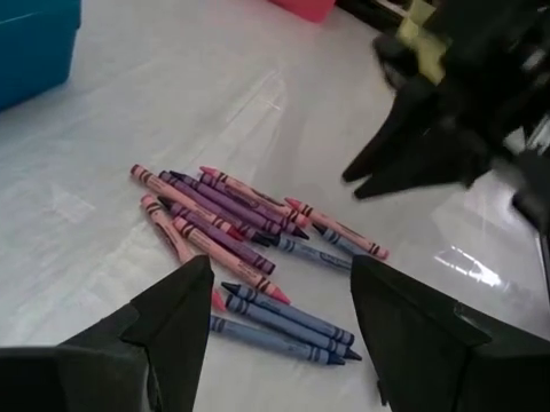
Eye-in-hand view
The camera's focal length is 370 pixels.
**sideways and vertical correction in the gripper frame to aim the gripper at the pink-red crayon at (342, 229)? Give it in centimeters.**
The sideways and vertical offset from the gripper's axis to the pink-red crayon at (342, 229) is 6.3 centimeters right and 5.7 centimeters down.

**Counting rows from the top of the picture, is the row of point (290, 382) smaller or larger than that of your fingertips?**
The row number is larger for point (290, 382).

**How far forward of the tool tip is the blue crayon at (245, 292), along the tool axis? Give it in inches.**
Something like 3.7 inches.

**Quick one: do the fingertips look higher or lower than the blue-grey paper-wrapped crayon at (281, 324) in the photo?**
In the photo, the fingertips appear higher than the blue-grey paper-wrapped crayon at (281, 324).

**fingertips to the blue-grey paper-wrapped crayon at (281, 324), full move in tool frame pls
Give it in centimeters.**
It's 1.0 centimeters right, 8.3 centimeters down and 8.6 centimeters forward in the gripper's frame.

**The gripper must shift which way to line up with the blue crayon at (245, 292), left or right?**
Left, I think.

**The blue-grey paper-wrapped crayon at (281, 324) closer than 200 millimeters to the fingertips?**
Yes

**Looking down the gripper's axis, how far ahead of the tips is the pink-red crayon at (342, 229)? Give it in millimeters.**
About 170 millimeters, forward only.

